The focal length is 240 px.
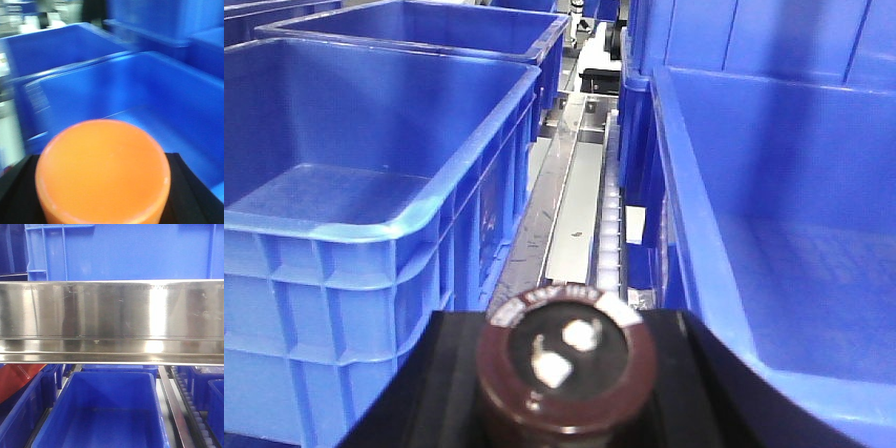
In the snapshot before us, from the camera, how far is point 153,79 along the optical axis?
24.17 inches

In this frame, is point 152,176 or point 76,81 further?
point 76,81

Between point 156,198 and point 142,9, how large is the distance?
762 millimetres

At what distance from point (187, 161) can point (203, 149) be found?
0.050 m

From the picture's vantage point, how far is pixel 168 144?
0.535 m

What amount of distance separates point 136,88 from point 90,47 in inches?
13.42

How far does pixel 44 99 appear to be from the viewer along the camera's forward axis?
540 mm

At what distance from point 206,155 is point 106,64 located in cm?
30.0

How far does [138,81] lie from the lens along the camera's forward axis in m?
0.650

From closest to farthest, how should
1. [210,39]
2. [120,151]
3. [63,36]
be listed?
[120,151], [210,39], [63,36]

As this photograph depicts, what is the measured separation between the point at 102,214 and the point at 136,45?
0.794 metres

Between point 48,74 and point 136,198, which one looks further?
point 48,74

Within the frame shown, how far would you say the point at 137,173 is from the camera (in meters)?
0.082

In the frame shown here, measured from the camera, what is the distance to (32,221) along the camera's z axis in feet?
0.258

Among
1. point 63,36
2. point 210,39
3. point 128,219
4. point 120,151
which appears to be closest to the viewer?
point 128,219

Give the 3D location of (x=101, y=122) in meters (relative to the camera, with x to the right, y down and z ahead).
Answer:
(-0.005, 0.004, 0.101)

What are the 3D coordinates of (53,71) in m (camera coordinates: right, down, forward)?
(-0.135, -0.093, 0.549)

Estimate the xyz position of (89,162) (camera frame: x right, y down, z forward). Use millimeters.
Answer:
(-8, 18, 85)

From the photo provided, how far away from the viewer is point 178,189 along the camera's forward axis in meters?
0.085

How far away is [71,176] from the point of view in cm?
8.1

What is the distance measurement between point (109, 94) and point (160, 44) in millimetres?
222

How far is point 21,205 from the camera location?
0.270 feet

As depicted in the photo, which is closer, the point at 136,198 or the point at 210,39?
the point at 136,198
